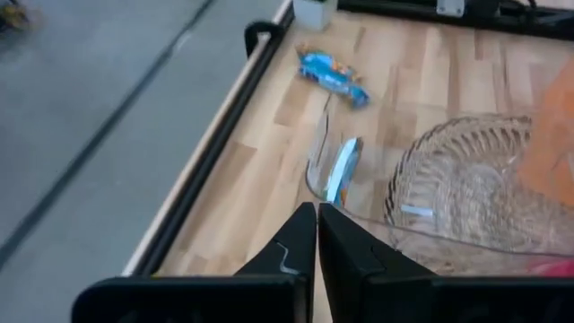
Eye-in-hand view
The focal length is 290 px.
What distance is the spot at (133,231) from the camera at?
About 1.27 metres.
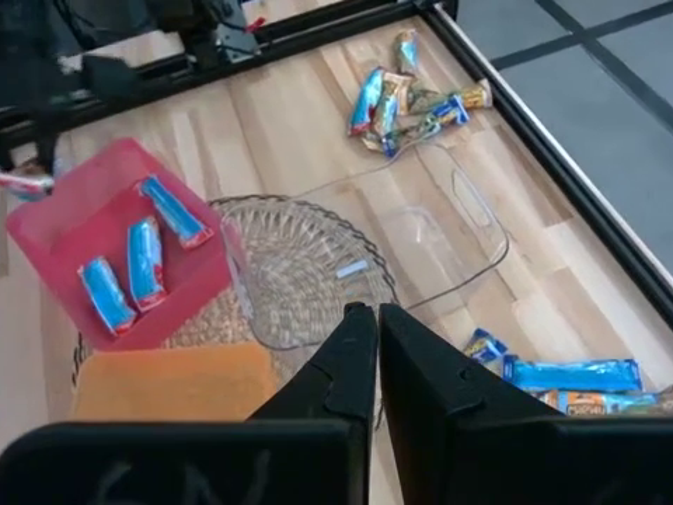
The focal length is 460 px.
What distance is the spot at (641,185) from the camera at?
About 1.54 metres.
